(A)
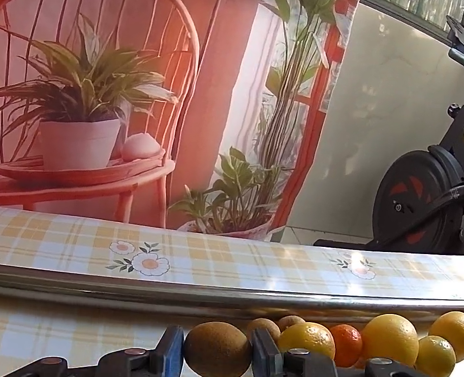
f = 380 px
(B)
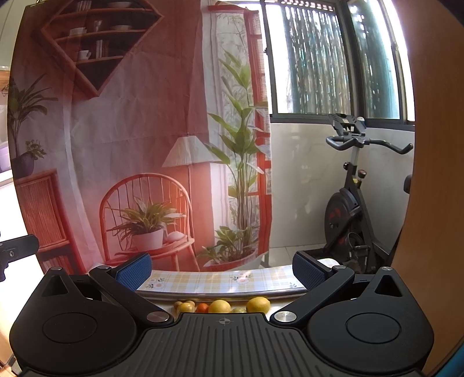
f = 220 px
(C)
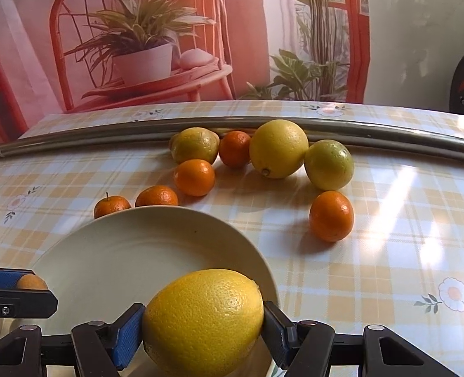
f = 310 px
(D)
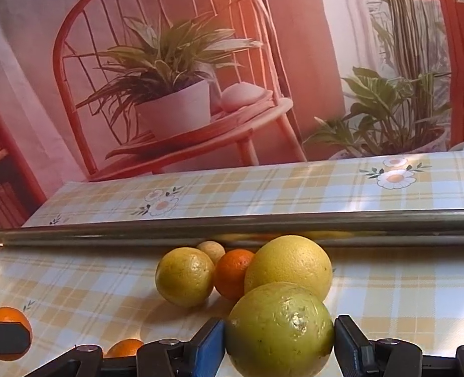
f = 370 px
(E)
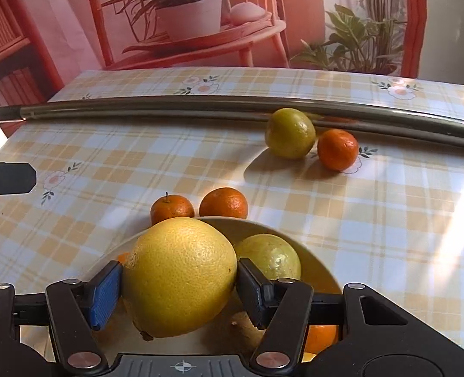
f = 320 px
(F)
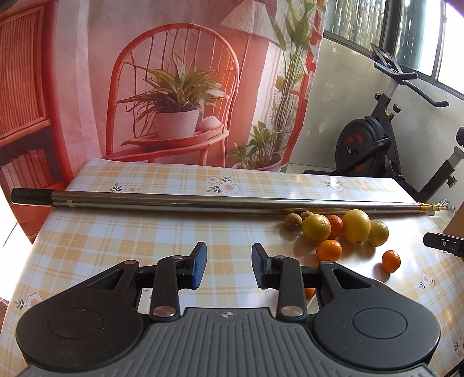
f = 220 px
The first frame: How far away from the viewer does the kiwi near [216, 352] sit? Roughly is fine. Close to 129 millimeters.
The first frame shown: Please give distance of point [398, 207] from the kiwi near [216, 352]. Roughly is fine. About 1359 millimeters apart.
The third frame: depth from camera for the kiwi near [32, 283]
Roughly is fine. Looks like 166 millimeters.
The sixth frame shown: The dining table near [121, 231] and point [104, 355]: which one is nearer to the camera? The nearer one is point [104, 355].
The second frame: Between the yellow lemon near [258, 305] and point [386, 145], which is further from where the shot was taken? Farther: point [386, 145]
